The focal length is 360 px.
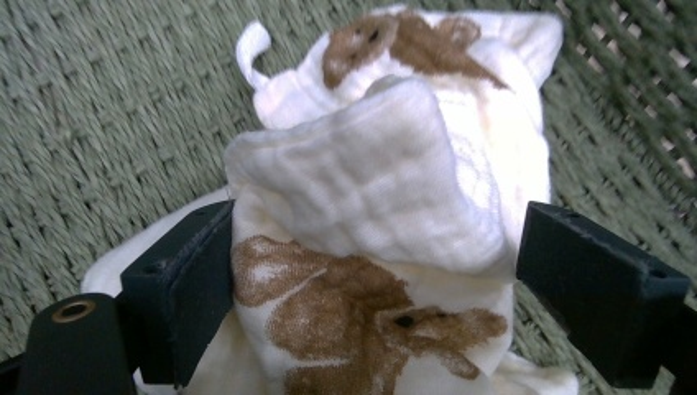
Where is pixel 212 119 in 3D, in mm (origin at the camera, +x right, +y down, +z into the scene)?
(-56, -32, 146)

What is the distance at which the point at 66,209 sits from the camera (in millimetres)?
137

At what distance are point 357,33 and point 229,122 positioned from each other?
6.2 cm

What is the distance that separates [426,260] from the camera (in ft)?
0.281

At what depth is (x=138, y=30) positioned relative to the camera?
0.154 metres

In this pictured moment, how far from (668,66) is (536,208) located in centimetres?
8.5

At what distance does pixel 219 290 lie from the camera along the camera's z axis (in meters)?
0.084

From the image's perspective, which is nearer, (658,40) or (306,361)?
(306,361)

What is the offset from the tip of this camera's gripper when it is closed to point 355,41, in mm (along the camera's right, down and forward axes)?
(-7, -65, 18)

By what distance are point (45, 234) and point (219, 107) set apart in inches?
3.24

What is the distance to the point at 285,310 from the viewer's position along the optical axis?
8.7cm

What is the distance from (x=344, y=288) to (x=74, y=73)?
0.150 meters

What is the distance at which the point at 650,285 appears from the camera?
0.201ft

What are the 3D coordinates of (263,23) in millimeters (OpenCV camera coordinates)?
(-37, -76, 155)

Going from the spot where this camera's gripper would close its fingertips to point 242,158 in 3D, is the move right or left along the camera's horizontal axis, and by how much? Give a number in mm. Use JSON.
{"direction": "left", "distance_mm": 36}

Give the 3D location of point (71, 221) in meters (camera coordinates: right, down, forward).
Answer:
(-0.107, 0.009, 0.137)

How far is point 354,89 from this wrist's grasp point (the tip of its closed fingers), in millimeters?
48

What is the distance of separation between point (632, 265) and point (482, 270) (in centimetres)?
3.1

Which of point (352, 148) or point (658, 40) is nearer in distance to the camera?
point (352, 148)

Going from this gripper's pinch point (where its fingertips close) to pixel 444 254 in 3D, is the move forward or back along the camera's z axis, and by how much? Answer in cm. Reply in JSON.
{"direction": "back", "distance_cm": 2.9}

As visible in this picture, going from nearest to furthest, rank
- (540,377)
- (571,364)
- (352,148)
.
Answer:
(352,148)
(540,377)
(571,364)

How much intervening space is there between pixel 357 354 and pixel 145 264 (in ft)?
0.172

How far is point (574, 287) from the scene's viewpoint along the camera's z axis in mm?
76

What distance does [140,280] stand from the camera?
0.203ft

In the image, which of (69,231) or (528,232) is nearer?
(528,232)

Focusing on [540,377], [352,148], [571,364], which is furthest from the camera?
[571,364]

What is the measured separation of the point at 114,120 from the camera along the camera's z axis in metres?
0.145
